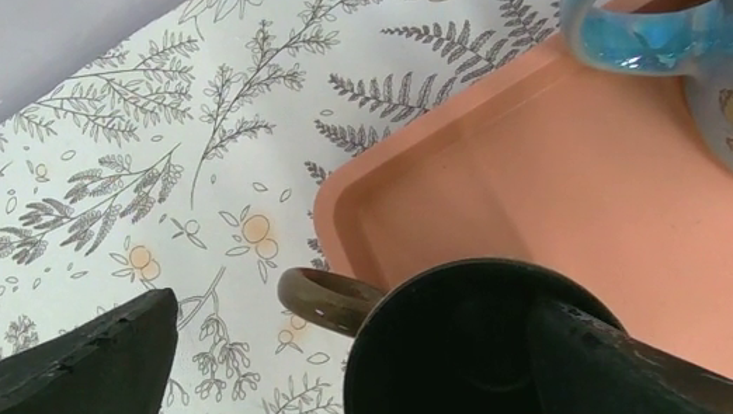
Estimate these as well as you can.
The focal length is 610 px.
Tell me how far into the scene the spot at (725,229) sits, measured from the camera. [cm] 20.6 cm.
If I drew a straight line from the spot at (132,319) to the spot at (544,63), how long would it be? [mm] It comes to 150 mm.
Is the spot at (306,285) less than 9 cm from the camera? No.
